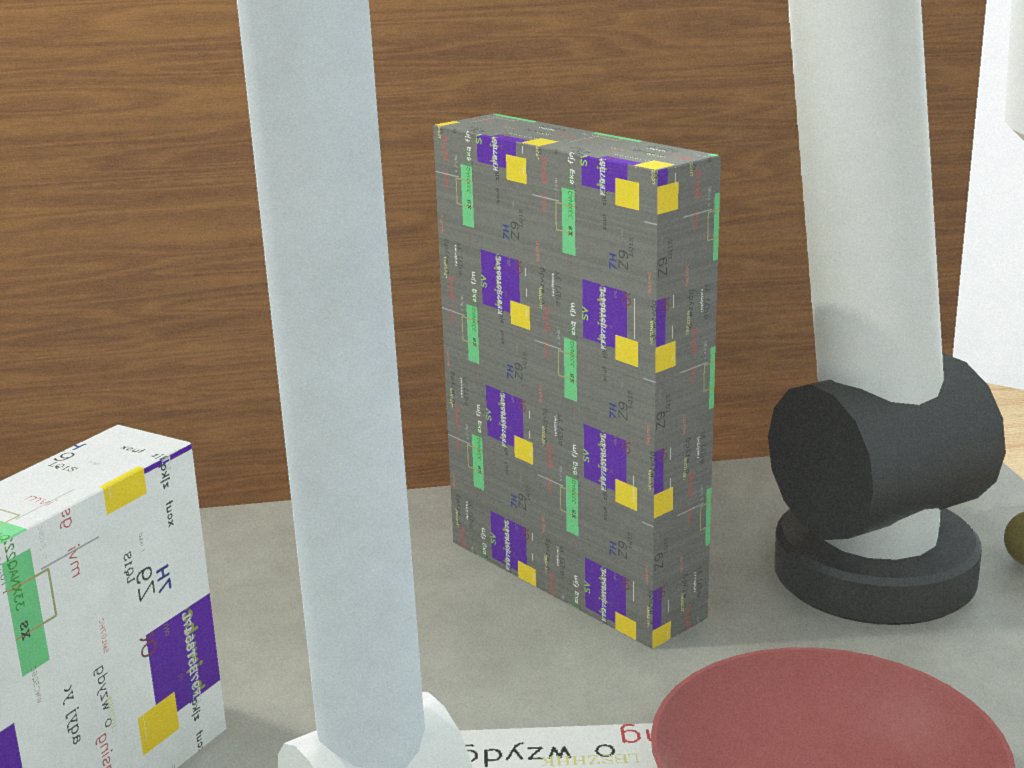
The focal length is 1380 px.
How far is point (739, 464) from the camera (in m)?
1.139
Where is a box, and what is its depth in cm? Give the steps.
Location: (581, 363)
Edge pixels: (564, 601), (577, 129)
Apparent size = sqrt((577 - 564)^2 + (601 - 129)^2) = 472 px
True size ≈ 31.6 cm
Depth = focal length * true size / apparent size = 1380 * 31.6 / 472 = 92.4 cm
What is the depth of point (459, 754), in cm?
55.9
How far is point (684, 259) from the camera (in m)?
0.804
